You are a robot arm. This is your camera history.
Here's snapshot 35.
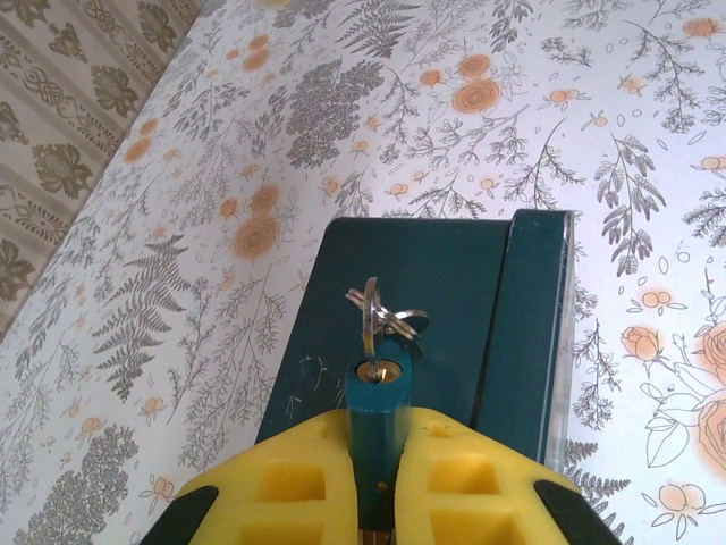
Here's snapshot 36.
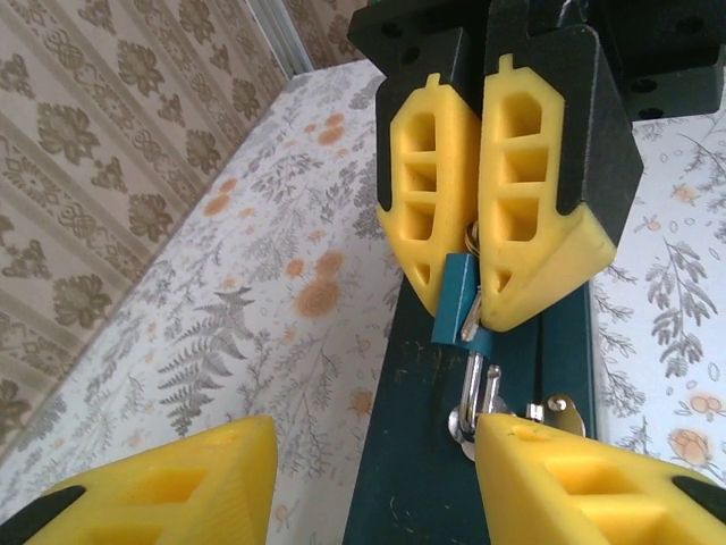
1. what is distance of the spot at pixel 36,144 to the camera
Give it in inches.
19.2 inches
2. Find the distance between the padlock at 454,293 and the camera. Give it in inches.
4.5 inches
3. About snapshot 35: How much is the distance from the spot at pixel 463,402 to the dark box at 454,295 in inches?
1.3 inches
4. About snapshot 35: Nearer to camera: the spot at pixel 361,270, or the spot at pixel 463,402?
The spot at pixel 463,402
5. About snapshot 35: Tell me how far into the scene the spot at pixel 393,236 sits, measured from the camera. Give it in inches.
6.3 inches
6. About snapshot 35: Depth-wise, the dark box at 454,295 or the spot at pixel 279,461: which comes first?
The spot at pixel 279,461
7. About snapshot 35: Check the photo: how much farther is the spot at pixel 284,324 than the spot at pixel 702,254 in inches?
3.2 inches
